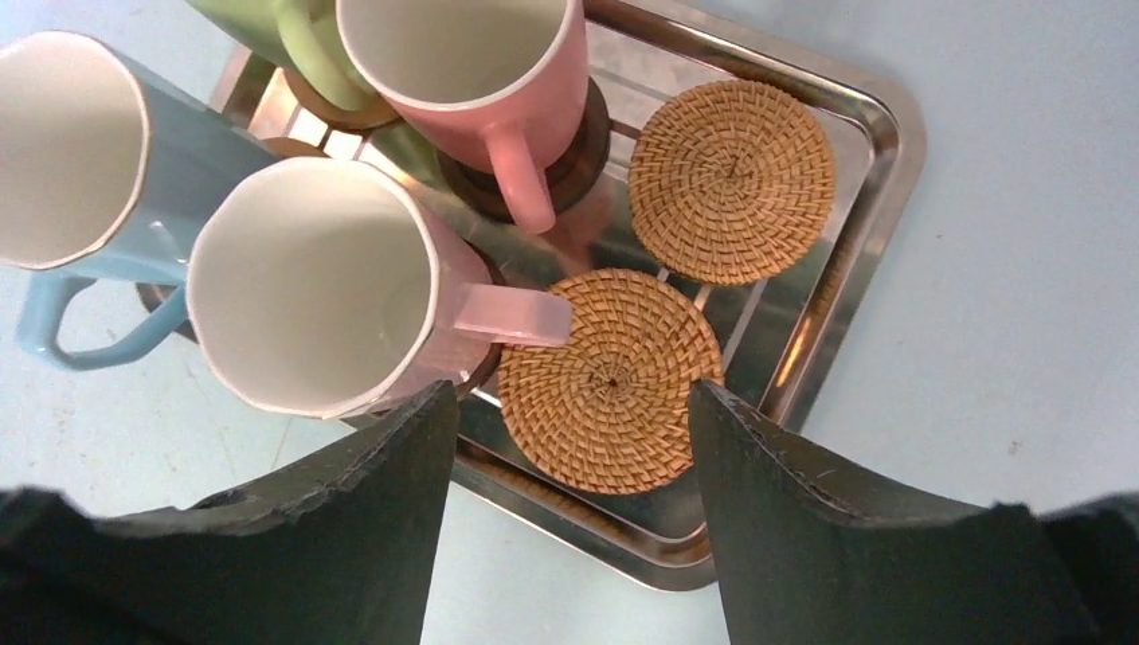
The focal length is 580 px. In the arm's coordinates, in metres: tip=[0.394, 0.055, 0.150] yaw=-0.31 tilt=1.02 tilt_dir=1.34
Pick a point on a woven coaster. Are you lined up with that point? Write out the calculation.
Woven coaster: at (591, 393)
Going straight down, the gripper lands at: (608, 395)
Offset right in the image ≈ -0.008 m
Offset up in the image ≈ 0.001 m
Image right, in the arm's axes = (cos(yaw), sin(yaw)) = (cos(-0.31), sin(-0.31)) = (0.952, -0.305)
Image up, in the arm's axes = (-sin(yaw), cos(yaw)) = (0.305, 0.952)
Move = offset right * image right + offset up * image up = -0.008 * (0.952, -0.305) + 0.001 * (0.305, 0.952) = (-0.007, 0.003) m
Target = tip + move = (0.394, 0.055) + (-0.007, 0.003) = (0.387, 0.058) m
Distance to move = sqrt((-0.007)^2 + 0.003^2) = 0.008 m
Lined up (within 0.02 m)? 0.008 < 0.02, so yes
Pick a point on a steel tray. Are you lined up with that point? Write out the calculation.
Steel tray: at (666, 47)
Going straight down, the gripper lands at: (608, 395)
Offset right in the image ≈ 0.031 m
Offset up in the image ≈ 0.175 m
Image right, in the arm's axes = (cos(yaw), sin(yaw)) = (cos(-0.31), sin(-0.31)) = (0.952, -0.305)
Image up, in the arm's axes = (-sin(yaw), cos(yaw)) = (0.305, 0.952)
Move = offset right * image right + offset up * image up = 0.031 * (0.952, -0.305) + 0.175 * (0.305, 0.952) = (0.083, 0.157) m
Target = tip + move = (0.394, 0.055) + (0.083, 0.157) = (0.477, 0.212) m
Distance to move = sqrt(0.083^2 + 0.157^2) = 0.178 m
Lined up (within 0.02 m)? 0.178 >= 0.02, so no
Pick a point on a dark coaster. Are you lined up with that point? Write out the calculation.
Dark coaster: at (575, 171)
Going straight down, the gripper lands at: (608, 395)
Offset right in the image ≈ -0.015 m
Offset up in the image ≈ 0.109 m
Image right, in the arm's axes = (cos(yaw), sin(yaw)) = (cos(-0.31), sin(-0.31)) = (0.952, -0.305)
Image up, in the arm's axes = (-sin(yaw), cos(yaw)) = (0.305, 0.952)
Move = offset right * image right + offset up * image up = -0.015 * (0.952, -0.305) + 0.109 * (0.305, 0.952) = (0.019, 0.108) m
Target = tip + move = (0.394, 0.055) + (0.019, 0.108) = (0.413, 0.163) m
Distance to move = sqrt(0.019^2 + 0.108^2) = 0.110 m
Lined up (within 0.02 m)? 0.110 >= 0.02, so no
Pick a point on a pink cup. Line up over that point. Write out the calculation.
Pink cup: at (476, 63)
Going straight down, the gripper lands at: (608, 395)
Offset right in the image ≈ -0.049 m
Offset up in the image ≈ 0.134 m
Image right, in the arm's axes = (cos(yaw), sin(yaw)) = (cos(-0.31), sin(-0.31)) = (0.952, -0.305)
Image up, in the arm's axes = (-sin(yaw), cos(yaw)) = (0.305, 0.952)
Move = offset right * image right + offset up * image up = -0.049 * (0.952, -0.305) + 0.134 * (0.305, 0.952) = (-0.006, 0.143) m
Target = tip + move = (0.394, 0.055) + (-0.006, 0.143) = (0.388, 0.198) m
Distance to move = sqrt((-0.006)^2 + 0.143^2) = 0.143 m
Lined up already (within 0.02 m)? 0.143 >= 0.02, so no
